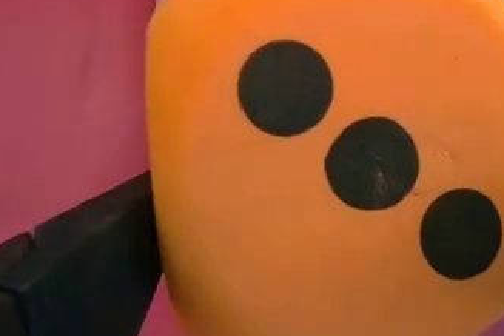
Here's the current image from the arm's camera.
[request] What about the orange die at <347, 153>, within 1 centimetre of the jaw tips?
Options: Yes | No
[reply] No
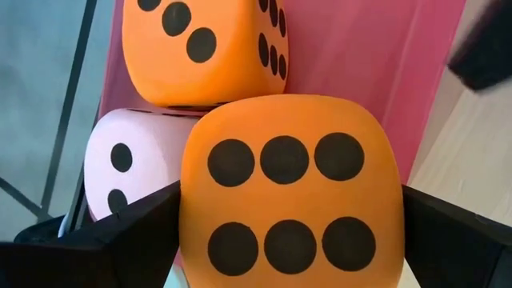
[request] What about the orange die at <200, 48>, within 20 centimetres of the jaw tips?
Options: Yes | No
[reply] Yes
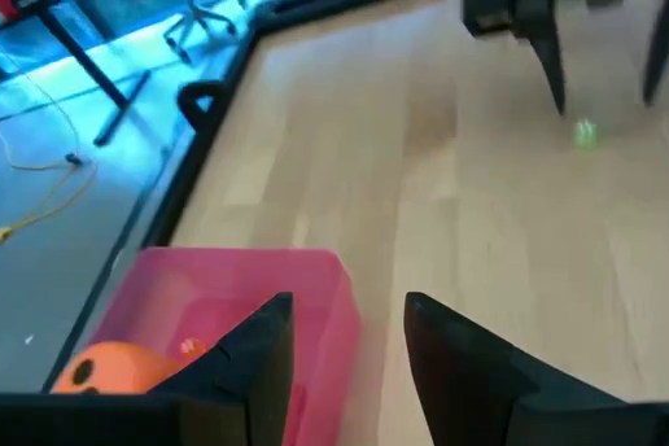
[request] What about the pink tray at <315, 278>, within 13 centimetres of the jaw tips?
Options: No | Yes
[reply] No
